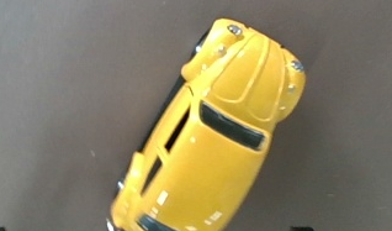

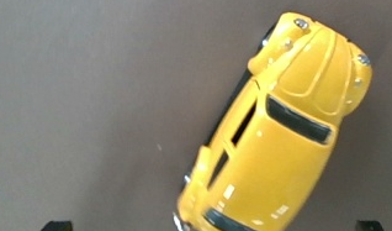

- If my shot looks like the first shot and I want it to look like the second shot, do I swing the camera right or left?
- left
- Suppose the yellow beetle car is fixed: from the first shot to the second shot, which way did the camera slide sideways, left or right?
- left
